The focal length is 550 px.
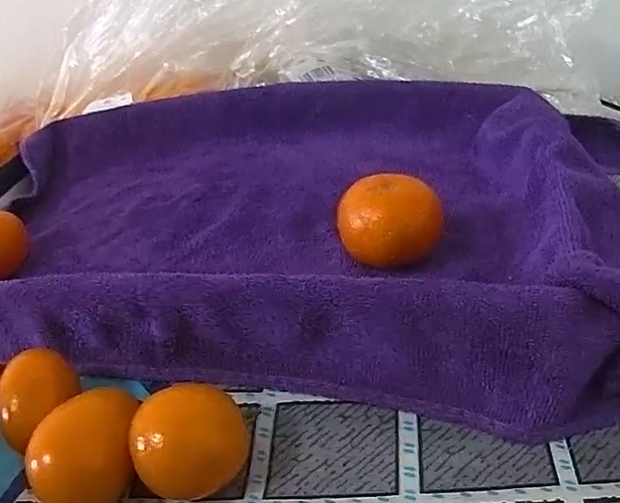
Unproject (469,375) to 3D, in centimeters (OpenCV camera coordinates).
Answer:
(4.3, 3.3, 13.8)

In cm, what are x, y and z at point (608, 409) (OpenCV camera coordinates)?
(8.3, 4.1, 13.2)

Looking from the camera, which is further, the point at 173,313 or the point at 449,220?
the point at 449,220

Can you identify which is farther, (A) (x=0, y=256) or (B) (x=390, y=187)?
(A) (x=0, y=256)

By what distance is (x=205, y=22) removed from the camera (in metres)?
0.420

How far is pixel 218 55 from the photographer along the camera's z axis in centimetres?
42.2

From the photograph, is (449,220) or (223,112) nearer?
(449,220)

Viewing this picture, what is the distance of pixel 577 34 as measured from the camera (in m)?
0.354

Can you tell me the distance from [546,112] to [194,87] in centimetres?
25.9

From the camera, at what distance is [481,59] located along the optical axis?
377 millimetres

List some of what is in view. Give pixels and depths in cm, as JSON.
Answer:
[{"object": "purple towel", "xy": [294, 259], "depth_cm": 21.9}]

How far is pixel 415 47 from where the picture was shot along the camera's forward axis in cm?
37.1

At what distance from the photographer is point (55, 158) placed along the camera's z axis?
35.3 cm

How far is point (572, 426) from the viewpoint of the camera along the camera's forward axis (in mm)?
132

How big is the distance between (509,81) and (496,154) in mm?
150

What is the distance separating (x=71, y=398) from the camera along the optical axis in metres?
0.156

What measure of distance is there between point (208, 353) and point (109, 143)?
245mm

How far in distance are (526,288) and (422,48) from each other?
0.288m
